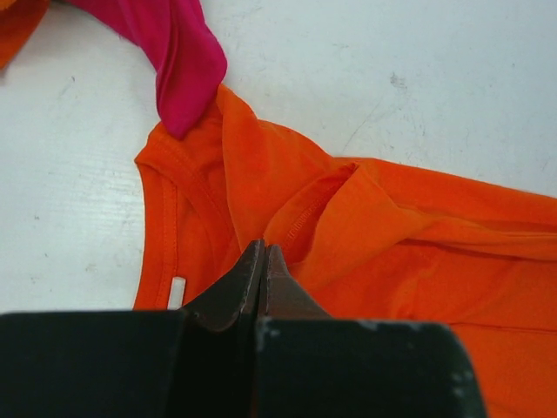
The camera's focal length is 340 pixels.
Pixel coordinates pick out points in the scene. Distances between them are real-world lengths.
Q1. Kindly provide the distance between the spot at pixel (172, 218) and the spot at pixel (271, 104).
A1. approximately 13.2 cm

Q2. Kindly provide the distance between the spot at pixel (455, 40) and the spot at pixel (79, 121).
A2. approximately 36.6 cm

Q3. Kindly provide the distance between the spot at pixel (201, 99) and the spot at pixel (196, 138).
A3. approximately 3.2 cm

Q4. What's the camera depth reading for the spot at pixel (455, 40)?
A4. approximately 34.8 cm

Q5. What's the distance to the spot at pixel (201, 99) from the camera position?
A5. approximately 27.7 cm

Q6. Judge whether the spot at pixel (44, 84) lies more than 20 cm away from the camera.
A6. yes

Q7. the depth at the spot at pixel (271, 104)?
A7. approximately 30.5 cm

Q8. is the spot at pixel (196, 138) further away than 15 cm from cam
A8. yes

